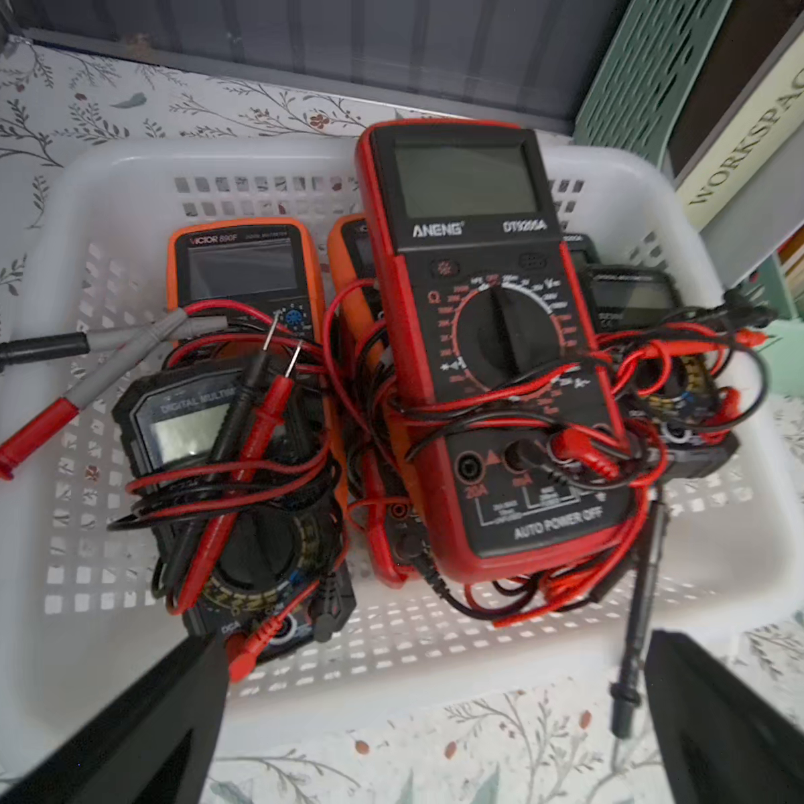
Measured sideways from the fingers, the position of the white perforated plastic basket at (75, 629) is 0.140 meters to the left.
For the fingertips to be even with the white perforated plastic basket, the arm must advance 0.059 meters.
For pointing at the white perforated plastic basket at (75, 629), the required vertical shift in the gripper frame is down.
